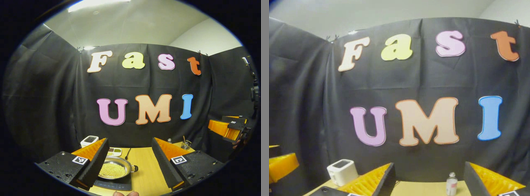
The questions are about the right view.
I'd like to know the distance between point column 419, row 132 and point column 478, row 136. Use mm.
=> approx 353 millimetres
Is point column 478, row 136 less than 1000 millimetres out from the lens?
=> yes
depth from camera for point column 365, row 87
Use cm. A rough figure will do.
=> 90 centimetres from the camera.
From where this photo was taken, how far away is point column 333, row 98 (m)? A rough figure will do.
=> Point column 333, row 98 sits about 0.99 metres away.
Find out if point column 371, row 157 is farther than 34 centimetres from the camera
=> yes
